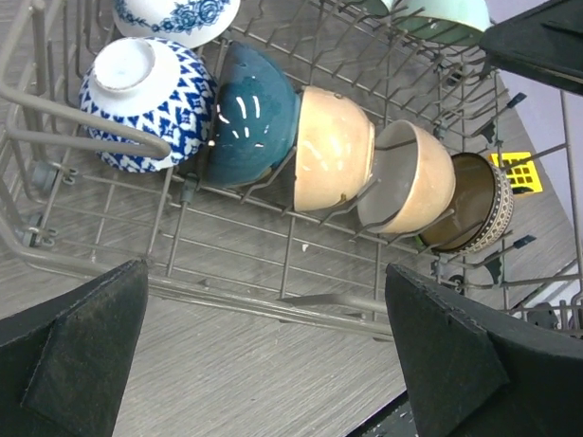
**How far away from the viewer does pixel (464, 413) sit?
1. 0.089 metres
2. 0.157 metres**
1. 0.089 metres

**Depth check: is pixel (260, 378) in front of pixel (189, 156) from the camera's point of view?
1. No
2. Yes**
1. No

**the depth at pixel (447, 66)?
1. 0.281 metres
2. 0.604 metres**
2. 0.604 metres

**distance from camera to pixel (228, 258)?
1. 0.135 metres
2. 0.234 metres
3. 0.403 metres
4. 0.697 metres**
3. 0.403 metres

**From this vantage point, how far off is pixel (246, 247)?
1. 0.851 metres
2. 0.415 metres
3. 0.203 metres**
2. 0.415 metres

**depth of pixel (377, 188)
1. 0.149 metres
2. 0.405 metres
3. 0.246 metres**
2. 0.405 metres

